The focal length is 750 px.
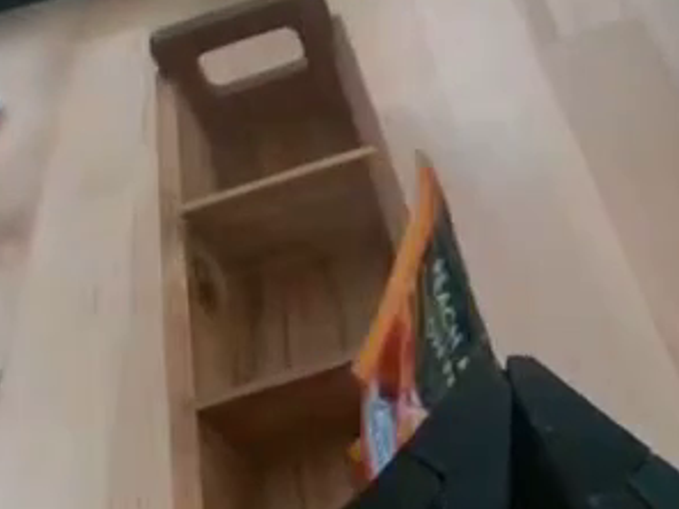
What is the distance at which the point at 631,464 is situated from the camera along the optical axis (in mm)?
69

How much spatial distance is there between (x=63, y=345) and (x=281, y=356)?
96 millimetres

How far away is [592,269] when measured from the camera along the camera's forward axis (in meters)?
0.254

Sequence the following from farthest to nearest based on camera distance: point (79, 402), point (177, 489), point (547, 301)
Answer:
point (79, 402), point (547, 301), point (177, 489)

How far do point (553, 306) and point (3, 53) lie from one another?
1.198 feet

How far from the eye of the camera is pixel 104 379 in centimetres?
28.4

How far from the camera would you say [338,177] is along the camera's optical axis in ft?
0.825

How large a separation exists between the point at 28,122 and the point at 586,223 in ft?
0.954

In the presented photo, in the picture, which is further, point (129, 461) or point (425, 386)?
point (129, 461)

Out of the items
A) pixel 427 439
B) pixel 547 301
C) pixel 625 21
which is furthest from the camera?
pixel 625 21

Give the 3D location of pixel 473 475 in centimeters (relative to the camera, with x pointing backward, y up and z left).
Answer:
(-6.8, -2.1, -1.3)

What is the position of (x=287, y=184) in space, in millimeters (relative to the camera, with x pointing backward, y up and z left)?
(-252, 23, 16)

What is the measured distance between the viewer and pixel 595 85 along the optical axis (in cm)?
31.1

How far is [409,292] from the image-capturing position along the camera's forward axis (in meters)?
0.139

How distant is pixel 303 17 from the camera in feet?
0.976

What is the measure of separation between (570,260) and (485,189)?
1.95 inches

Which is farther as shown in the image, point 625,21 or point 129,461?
point 625,21

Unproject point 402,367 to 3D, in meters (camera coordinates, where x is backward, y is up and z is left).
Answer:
(-0.135, -0.021, -0.012)

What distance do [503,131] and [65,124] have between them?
0.224m

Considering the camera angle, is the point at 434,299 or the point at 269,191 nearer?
the point at 434,299

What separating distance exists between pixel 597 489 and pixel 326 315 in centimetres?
19.9

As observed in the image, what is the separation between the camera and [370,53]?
1.202ft

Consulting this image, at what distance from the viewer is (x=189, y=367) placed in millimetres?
215
